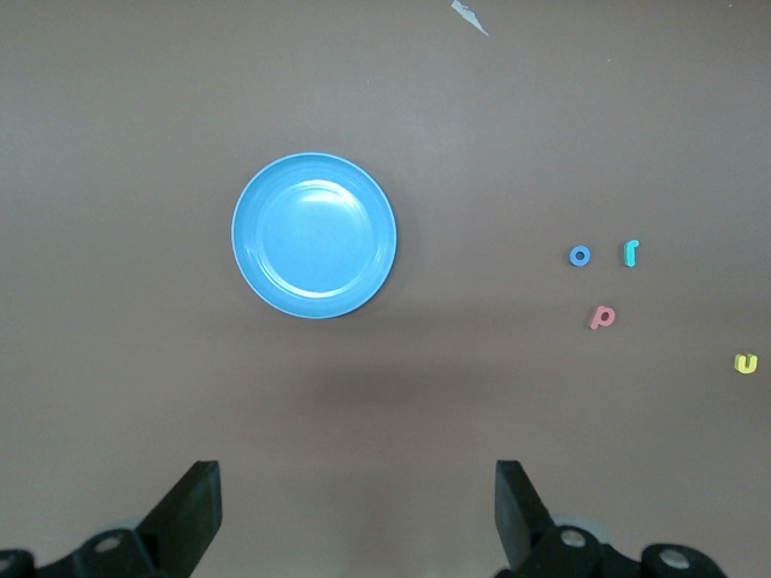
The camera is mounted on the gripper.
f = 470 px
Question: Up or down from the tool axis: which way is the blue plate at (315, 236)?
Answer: Up

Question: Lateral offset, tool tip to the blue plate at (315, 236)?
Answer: Left: 8.2 centimetres

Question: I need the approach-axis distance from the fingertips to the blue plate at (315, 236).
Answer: 42.1 centimetres

